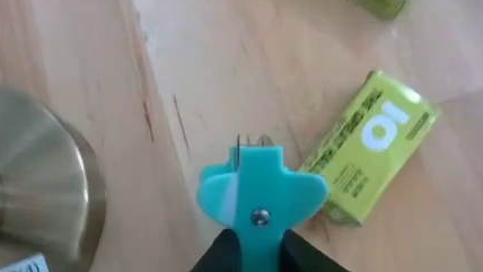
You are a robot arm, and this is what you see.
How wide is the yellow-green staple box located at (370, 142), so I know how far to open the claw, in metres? 0.026
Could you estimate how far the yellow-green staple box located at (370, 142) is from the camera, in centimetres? 12.7
